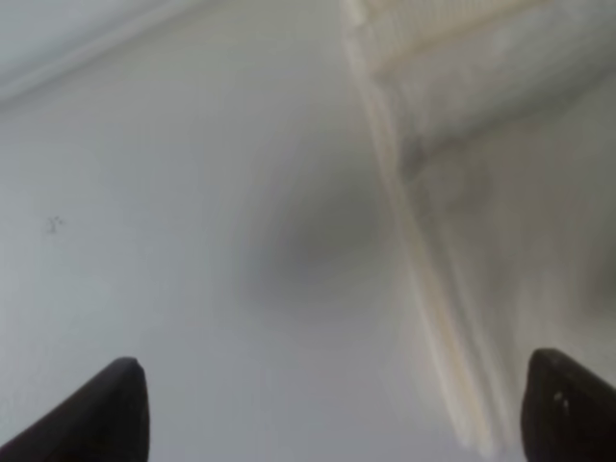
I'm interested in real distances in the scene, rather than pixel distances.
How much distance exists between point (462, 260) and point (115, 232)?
0.091 metres

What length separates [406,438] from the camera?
17.7cm

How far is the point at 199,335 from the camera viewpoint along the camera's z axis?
0.160 meters

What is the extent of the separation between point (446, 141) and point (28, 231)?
107 millimetres

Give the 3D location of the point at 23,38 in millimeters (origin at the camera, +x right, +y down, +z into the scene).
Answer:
(-64, -43, 134)

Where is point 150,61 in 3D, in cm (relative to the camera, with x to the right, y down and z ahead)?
(-3.7, -3.9, 13.8)

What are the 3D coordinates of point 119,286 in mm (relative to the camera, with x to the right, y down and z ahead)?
(-48, 15, 151)

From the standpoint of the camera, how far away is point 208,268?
153mm

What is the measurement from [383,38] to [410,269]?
0.060 m

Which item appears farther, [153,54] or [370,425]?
[370,425]

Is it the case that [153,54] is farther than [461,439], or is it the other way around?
[461,439]

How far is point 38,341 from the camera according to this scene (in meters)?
0.154

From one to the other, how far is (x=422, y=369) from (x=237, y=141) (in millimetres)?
84

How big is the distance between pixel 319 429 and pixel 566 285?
8.2 cm

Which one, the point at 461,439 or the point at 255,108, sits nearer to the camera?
the point at 255,108

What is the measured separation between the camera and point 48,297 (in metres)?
0.150

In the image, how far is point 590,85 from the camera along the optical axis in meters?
0.148

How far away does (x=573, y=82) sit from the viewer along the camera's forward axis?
0.484 feet

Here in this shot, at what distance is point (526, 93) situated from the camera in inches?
5.82

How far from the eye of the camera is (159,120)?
0.141 metres

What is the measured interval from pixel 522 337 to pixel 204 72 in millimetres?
113
